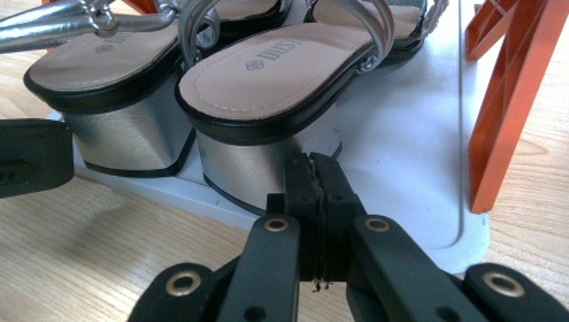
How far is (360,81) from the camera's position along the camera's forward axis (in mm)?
177

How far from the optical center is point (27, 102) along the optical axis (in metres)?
0.207

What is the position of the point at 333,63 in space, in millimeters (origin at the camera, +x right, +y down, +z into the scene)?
(18, -35, 105)

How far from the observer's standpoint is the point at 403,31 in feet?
0.576

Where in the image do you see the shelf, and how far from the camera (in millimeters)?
(403, 154), 141 millimeters

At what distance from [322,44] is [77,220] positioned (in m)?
0.143

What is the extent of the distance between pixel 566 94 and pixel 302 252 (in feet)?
0.637

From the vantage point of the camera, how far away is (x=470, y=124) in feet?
0.481

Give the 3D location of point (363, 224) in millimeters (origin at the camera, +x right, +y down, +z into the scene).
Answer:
(19, 15, 69)

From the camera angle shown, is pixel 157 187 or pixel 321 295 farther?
pixel 157 187

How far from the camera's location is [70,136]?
0.114m

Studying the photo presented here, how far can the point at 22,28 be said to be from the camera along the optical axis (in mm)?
90

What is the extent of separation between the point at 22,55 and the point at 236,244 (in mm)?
269

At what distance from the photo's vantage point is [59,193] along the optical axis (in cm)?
15.5

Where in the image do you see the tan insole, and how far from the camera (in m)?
(275, 74), 0.100 m

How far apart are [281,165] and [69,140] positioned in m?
0.086

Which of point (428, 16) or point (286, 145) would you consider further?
point (428, 16)

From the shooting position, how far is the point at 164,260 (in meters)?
0.127

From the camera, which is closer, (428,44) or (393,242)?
(393,242)
